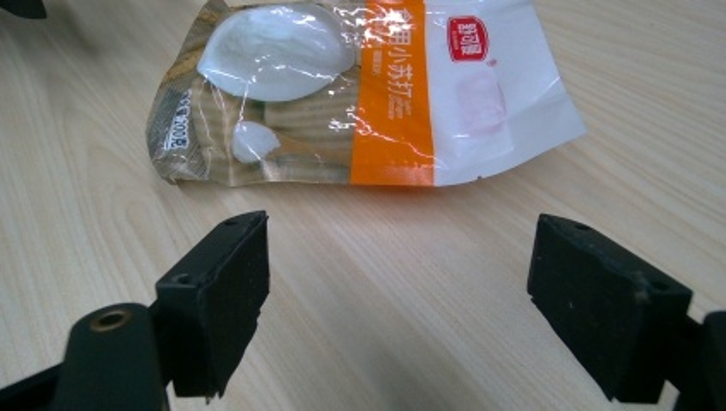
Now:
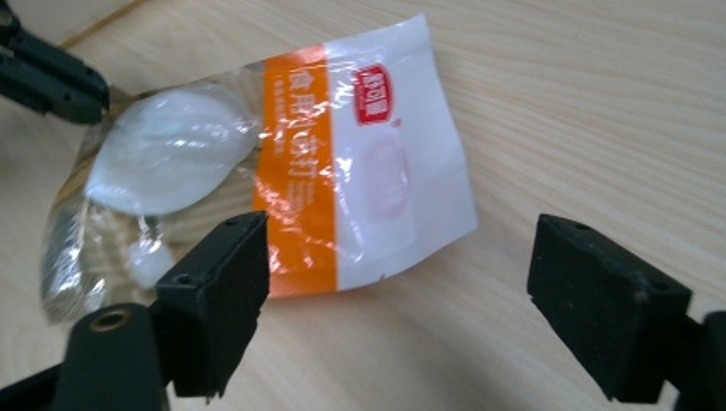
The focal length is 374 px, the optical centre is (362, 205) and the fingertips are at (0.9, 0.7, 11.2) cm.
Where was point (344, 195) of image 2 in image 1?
[439, 115]
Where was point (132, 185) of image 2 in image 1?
[243, 73]
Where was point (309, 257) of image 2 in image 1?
[408, 157]
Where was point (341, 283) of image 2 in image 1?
[438, 180]
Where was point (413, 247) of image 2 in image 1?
[511, 154]
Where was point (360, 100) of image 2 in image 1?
[455, 42]
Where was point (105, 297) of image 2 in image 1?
[206, 165]
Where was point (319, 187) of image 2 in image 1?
[415, 105]
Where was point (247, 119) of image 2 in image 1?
[348, 40]
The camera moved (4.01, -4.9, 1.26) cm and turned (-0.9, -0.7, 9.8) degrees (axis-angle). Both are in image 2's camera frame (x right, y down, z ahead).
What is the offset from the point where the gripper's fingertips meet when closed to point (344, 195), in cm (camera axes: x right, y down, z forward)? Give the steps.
In image 1: (439, 115)
Lens distortion: small
Without the rotation = (439, 115) rotated by (0.9, 0.7, -9.8) degrees = (427, 96)
Disparity in y = 96 - 195 = -99 px
Pixels from centre = 96 - 205 = -109 px
Depth = (focal length * move down - pixels from centre * move ahead) / disparity = (374 * (-4.9) - (-109) * 1.26) / (-99) = (-1832.6 - (-137.34)) / (-99) = -1695.26 / (-99) = 17.1 cm
Right of the camera = (x - centre x) * depth / focal length = (344 - 362) * 17.1 / 374 = -0.8 cm
Down from the camera = (y - centre y) * depth / focal length = (195 - 205) * 17.1 / 374 = -0.5 cm
From the fingertips = (right, down, depth) - fingertips = (-0.8, -0.5, 17.1) - (0.9, 0.7, 11.2) = (-1.7, -1.2, 5.9) cm
If I closed now, would that point be between the fingertips? no
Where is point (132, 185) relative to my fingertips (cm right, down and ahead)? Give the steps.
In image 1: (243, 73)
Lens distortion: small
Without the rotation = (243, 73) rotated by (0.9, 0.7, -9.8) degrees = (226, 89)
Disparity in y = 89 - 185 = -96 px
Pixels from centre = 89 - 205 = -116 px
Depth = (focal length * move down - pixels from centre * move ahead) / disparity = (374 * (-4.9) - (-116) * 1.26) / (-96) = (-1832.6 - (-146.16)) / (-96) = -1686.44 / (-96) = 17.6 cm
Right of the camera = (x - centre x) * depth / focal length = (132 - 362) * 17.6 / 374 = -10.8 cm
Down from the camera = (y - centre y) * depth / focal length = (185 - 205) * 17.6 / 374 = -0.9 cm
From the fingertips = (right, down, depth) - fingertips = (-10.8, -0.9, 17.6) - (0.9, 0.7, 11.2) = (-11.7, -1.6, 6.4) cm
If I closed now, would that point be between the fingertips? no
